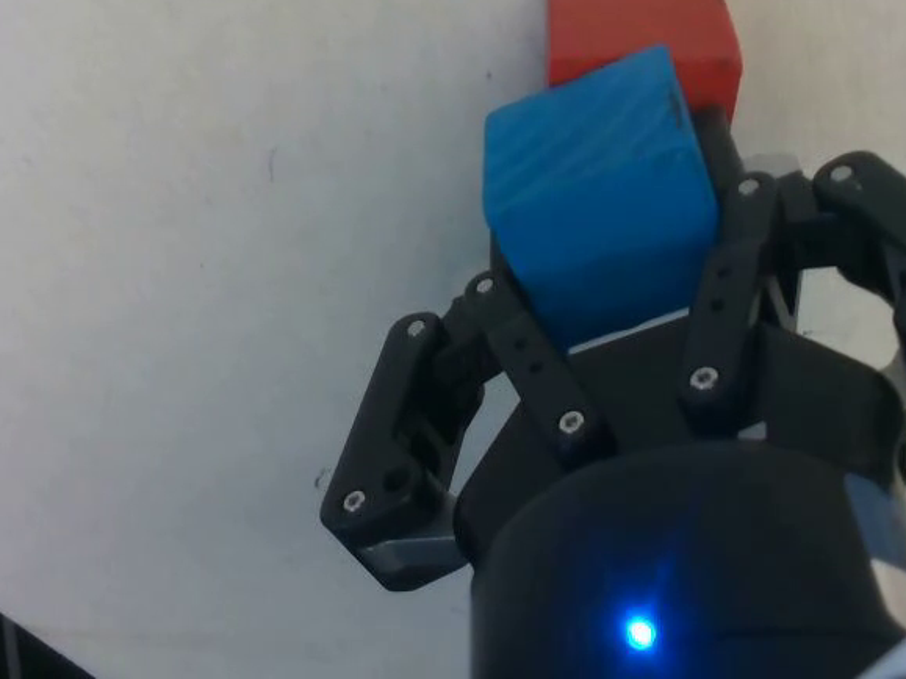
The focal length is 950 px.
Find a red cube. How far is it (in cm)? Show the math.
Position in the image: (606, 14)
Opposite edges: (550, 46), (737, 46)
Size in pixels = 737 - 550 = 187 px
Real size ≈ 4.8 cm
Depth = focal length × real size / size in pixels = 950 × 4.8 / 187 = 24.4 cm
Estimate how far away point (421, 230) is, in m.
0.34
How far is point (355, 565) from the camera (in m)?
0.49
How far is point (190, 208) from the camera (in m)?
0.34
